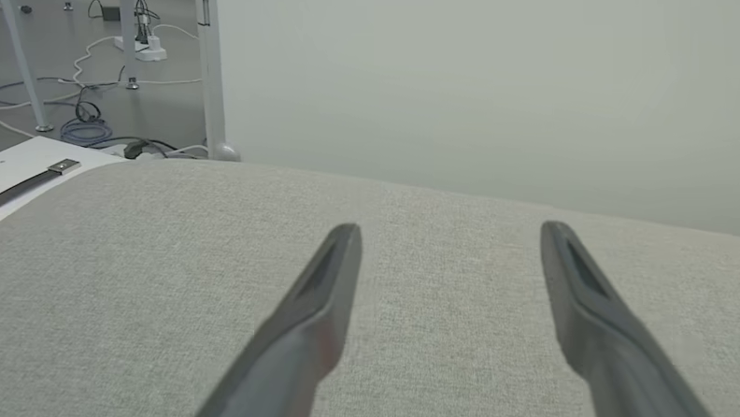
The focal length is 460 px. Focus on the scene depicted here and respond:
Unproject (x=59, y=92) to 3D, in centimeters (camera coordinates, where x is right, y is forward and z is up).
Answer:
(-93.1, 148.2, 35.2)

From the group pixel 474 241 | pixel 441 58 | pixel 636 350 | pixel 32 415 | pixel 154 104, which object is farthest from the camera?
pixel 154 104

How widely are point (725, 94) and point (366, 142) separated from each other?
0.516 m

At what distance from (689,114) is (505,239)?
42.0 cm

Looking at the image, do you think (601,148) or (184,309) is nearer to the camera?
(184,309)

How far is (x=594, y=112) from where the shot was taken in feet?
2.014

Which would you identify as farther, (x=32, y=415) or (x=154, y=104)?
(x=154, y=104)

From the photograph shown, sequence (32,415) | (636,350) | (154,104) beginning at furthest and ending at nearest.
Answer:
(154,104), (32,415), (636,350)

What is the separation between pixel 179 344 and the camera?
0.280 meters

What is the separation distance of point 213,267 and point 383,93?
1.325ft

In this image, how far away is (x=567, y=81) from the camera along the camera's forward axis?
0.599 metres

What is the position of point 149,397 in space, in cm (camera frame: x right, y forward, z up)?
(-11.3, 25.1, -9.8)

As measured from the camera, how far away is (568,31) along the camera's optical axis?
565mm

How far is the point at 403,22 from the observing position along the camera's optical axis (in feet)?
1.972

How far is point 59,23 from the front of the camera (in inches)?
82.49

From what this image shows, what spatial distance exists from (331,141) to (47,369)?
503 millimetres

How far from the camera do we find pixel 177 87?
161.9cm

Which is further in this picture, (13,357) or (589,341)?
(13,357)

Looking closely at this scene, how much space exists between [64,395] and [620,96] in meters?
0.662

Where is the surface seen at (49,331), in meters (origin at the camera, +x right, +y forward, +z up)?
(-0.185, 0.287, -0.072)

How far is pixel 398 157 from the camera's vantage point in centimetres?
70.9

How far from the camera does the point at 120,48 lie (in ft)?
6.187

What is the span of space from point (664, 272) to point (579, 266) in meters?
0.356
